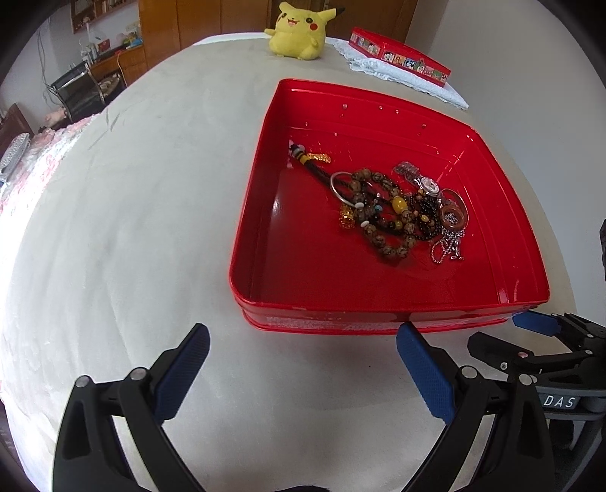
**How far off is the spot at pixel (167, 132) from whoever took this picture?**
227 millimetres.

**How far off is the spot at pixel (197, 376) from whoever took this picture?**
127 millimetres.

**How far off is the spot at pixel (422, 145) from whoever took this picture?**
249 millimetres.

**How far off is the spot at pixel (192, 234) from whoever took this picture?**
172 millimetres.

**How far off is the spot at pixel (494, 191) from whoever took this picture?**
188 millimetres.

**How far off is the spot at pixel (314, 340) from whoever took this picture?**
148 millimetres.

